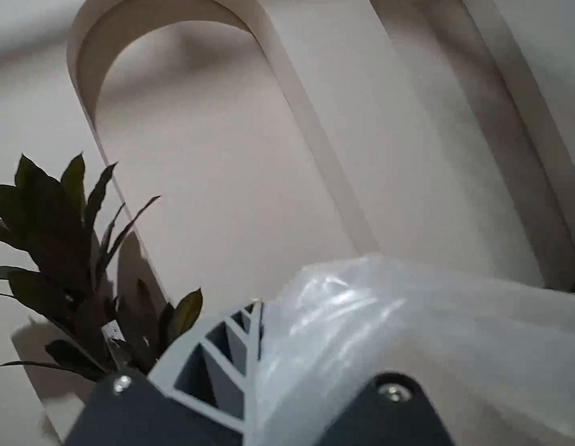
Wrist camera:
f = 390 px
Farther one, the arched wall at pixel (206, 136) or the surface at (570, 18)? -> The surface at (570, 18)
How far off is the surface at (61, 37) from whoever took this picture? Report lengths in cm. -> Around 122.5 cm
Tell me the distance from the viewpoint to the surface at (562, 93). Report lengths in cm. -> Around 197.9 cm
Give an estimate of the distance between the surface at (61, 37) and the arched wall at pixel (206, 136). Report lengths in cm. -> Around 63.8 cm
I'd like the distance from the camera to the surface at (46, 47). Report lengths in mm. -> Around 1204 mm
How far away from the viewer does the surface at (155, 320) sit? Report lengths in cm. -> Around 120.8 cm
